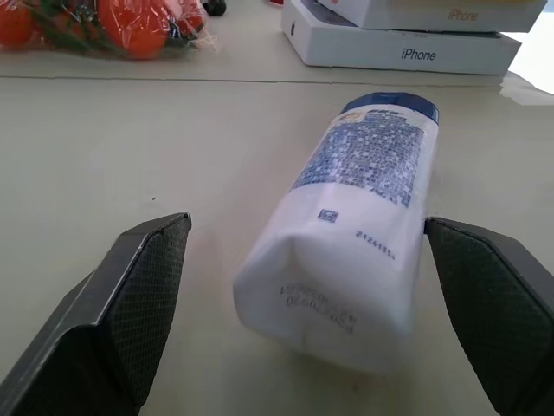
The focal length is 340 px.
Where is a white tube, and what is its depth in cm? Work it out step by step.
Location: (355, 225)
Opposite edges: (288, 192), (420, 251)
Size in pixels = sqrt((420 - 288)^2 + (251 - 192)^2) = 145 px
Real size ≈ 3.6 cm
Depth = focal length * real size / size in pixels = 340 * 3.6 / 145 = 8.4 cm
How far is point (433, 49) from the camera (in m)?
0.279
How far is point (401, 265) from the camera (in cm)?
7.6
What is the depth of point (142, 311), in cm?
6.7
